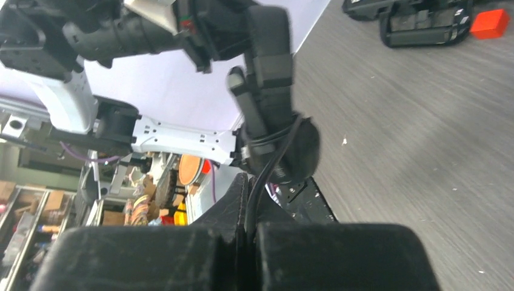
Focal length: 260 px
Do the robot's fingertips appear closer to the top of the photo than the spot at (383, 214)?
yes

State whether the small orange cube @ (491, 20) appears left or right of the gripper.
right

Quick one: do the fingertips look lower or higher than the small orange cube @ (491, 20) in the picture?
lower

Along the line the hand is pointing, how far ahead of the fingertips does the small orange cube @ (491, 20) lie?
approximately 24.5 cm

